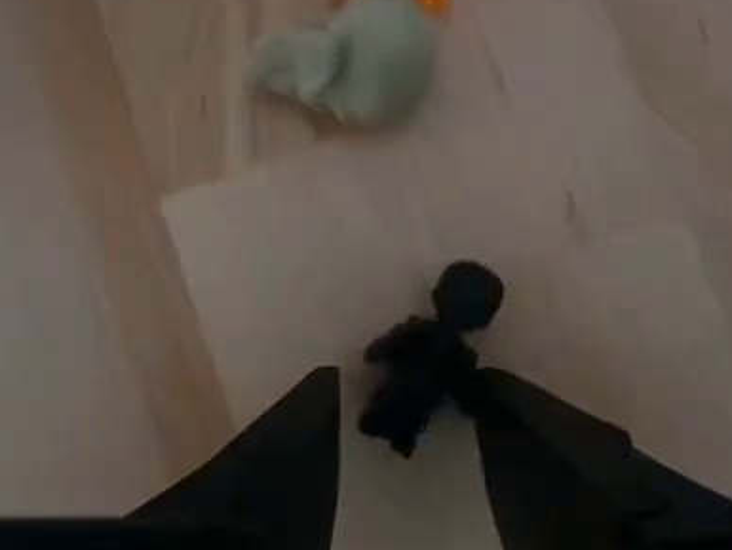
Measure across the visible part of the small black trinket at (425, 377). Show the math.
True span ~ 3.4 cm
Opposite edges: (368, 434), (503, 300)
Span in pixels = sqrt((503 - 368)**2 + (434 - 300)**2) = 190 px
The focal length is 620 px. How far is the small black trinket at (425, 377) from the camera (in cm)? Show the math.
Distance from the camera = focal length * true span / span in pixels = 620 * 3.4 / 190 = 11.1 cm
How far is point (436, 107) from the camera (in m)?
0.118
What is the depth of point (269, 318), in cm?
11.7
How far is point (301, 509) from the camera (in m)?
0.065
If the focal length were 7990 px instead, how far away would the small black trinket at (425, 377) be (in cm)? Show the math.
Distance from the camera = focal length * true span / span in pixels = 7990 * 3.4 / 190 = 143.0 cm
